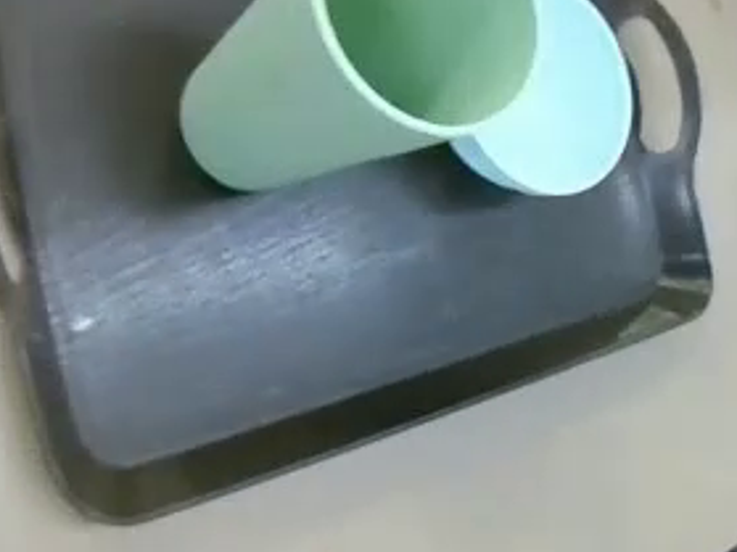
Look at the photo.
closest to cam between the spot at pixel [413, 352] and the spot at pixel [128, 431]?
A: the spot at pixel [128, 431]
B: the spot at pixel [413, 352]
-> A: the spot at pixel [128, 431]
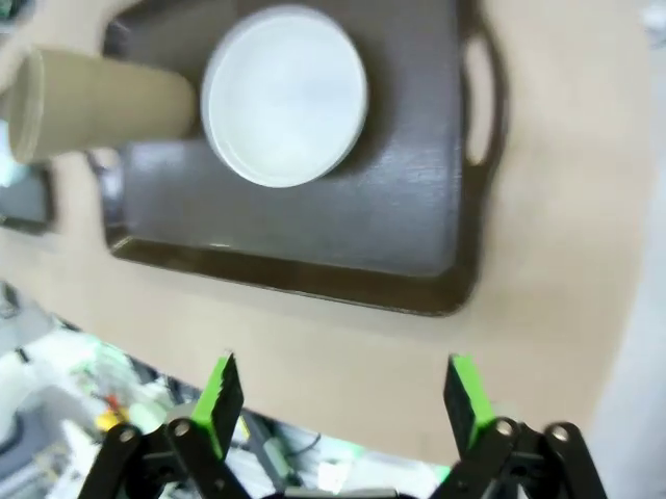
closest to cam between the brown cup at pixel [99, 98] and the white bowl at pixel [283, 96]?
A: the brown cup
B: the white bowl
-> A: the brown cup
